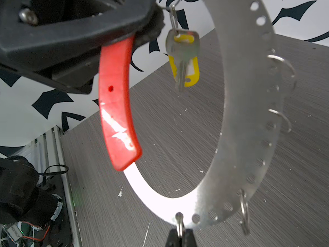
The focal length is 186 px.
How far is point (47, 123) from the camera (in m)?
0.62
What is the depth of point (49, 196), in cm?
38.8
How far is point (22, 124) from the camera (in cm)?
58.1
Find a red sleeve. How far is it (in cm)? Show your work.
Location: (117, 113)
Endpoints: (114, 43), (123, 170)
Size in pixels = sqrt((123 - 114)**2 + (170 - 43)**2) = 127 px
Actual size ~ 6.4 cm
Depth = focal length * actual size / size in pixels = 186 * 6.4 / 127 = 9.4 cm
